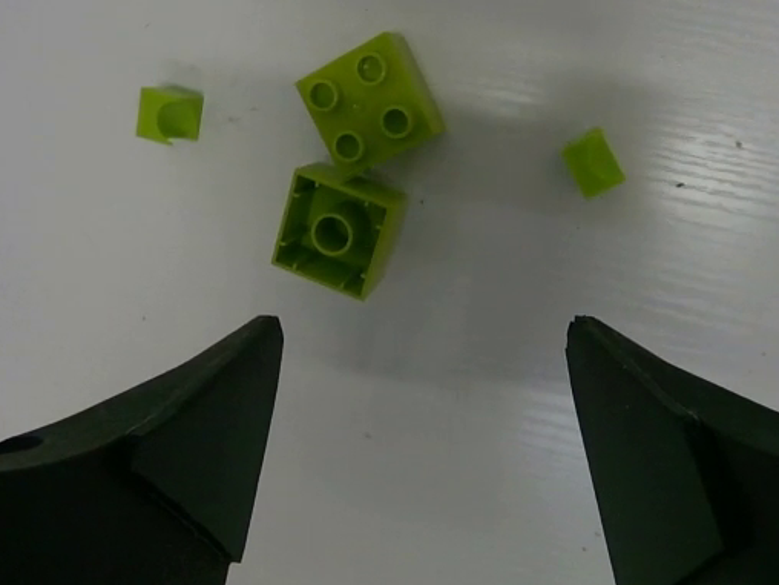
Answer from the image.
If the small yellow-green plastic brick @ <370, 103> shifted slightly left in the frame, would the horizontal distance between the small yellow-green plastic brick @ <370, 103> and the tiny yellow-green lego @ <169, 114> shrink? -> yes
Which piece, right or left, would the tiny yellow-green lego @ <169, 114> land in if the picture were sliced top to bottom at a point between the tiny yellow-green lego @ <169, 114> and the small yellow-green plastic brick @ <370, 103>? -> left
